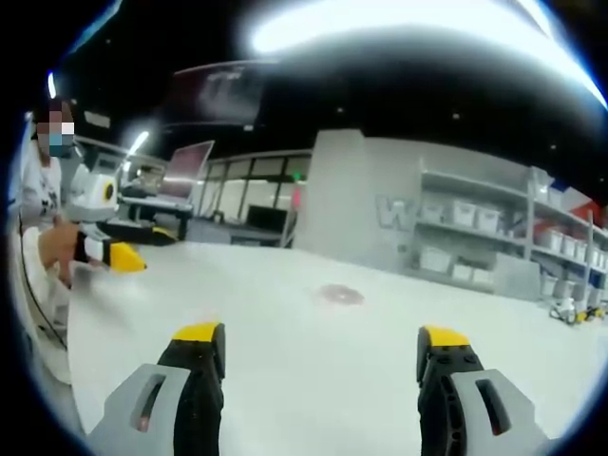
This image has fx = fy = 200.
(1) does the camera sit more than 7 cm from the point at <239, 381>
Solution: Yes
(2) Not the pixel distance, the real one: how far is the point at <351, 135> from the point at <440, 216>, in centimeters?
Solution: ~185.6 cm
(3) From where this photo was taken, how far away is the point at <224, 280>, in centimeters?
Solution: Depth: 38.2 cm.
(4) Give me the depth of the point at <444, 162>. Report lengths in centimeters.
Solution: It's about 237.3 cm away.
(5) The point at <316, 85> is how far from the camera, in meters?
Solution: About 2.231 m from the camera.
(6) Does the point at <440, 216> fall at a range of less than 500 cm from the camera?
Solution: Yes
